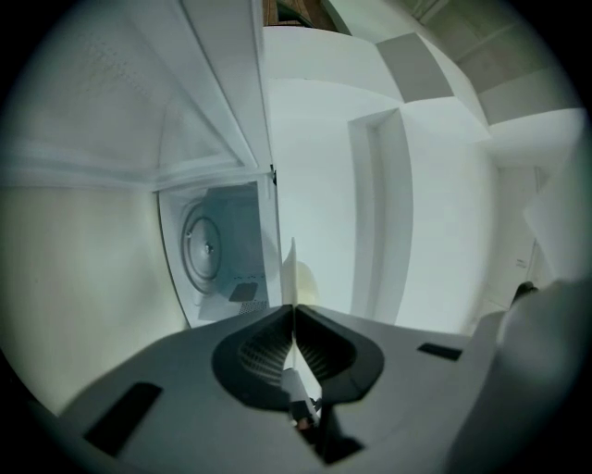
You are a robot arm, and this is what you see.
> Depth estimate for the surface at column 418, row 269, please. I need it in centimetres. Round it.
Approximately 44 centimetres.
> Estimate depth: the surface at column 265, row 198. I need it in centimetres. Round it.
Approximately 22 centimetres.
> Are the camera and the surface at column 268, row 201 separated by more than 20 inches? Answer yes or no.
No.
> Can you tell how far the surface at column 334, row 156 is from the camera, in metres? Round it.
Approximately 0.50 metres.
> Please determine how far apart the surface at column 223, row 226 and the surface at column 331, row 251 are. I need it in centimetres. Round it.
Approximately 42 centimetres.
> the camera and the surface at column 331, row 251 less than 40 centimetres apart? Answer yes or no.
No.
